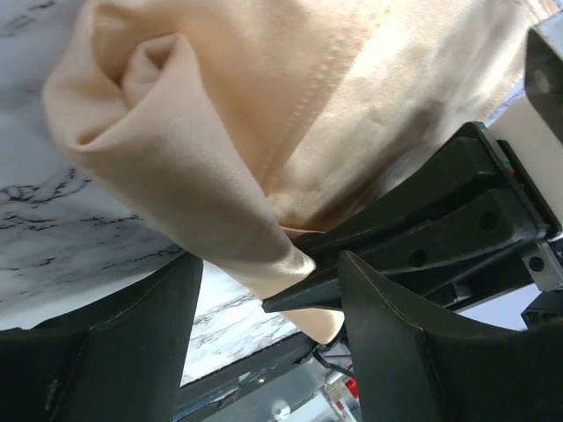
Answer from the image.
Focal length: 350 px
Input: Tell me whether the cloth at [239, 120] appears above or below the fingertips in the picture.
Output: Above
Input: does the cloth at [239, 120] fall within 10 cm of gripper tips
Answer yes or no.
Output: Yes
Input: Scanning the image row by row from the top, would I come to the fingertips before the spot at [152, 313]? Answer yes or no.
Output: Yes
